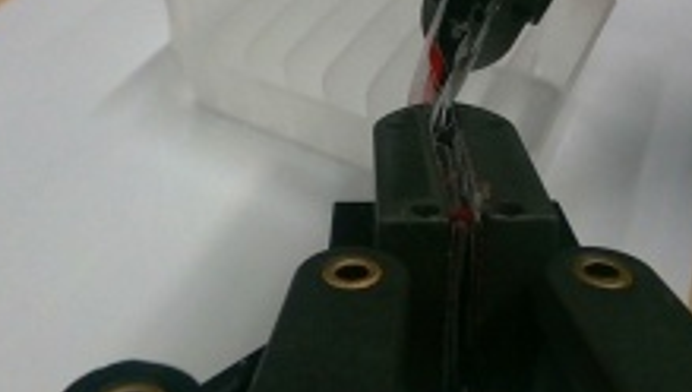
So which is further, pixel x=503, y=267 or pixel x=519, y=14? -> Pixel x=519, y=14
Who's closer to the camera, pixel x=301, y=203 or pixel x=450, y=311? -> Pixel x=450, y=311
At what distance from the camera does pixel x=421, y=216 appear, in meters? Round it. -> 0.08 meters
